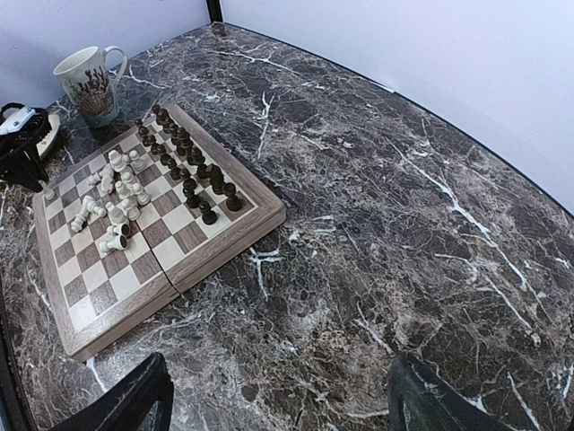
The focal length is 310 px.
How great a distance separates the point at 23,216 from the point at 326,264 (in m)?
0.484

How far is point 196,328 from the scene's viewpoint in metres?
0.283

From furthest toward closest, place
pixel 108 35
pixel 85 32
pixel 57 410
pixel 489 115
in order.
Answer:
1. pixel 108 35
2. pixel 85 32
3. pixel 489 115
4. pixel 57 410

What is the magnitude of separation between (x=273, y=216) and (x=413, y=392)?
10.21 inches

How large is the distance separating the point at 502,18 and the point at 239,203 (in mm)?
433

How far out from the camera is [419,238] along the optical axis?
322mm

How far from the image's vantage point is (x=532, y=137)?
0.344m

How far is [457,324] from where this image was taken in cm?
26.1

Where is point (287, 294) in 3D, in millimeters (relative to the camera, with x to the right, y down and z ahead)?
(9, 78, 298)

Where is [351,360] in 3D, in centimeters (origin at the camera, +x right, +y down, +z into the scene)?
(6.6, 13.1, 25.5)

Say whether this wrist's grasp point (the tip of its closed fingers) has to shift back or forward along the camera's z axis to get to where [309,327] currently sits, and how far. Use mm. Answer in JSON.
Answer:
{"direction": "forward", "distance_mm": 184}

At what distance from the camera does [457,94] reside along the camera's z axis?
41.8 centimetres

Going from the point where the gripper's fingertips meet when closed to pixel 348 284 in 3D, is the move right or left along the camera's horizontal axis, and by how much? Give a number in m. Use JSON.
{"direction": "right", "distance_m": 0.070}

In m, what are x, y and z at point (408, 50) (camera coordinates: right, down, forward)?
(0.222, -0.283, 0.443)

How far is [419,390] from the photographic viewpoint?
7.2cm

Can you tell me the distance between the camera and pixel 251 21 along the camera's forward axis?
72.4 cm

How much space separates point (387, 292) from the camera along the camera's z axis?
0.953ft

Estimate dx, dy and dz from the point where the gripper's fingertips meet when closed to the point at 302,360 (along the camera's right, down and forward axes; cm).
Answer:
(2.1, 7.9, 16.6)

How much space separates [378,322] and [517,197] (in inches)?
11.09

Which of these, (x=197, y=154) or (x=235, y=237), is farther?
(x=197, y=154)

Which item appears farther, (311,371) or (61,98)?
(61,98)

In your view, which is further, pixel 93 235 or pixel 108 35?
pixel 108 35

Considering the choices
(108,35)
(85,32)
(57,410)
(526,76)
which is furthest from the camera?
(108,35)

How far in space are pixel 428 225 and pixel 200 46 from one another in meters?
0.668

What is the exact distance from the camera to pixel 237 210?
32.8 cm

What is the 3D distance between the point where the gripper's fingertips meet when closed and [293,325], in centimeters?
19.4

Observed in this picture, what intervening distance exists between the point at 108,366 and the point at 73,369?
0.050m
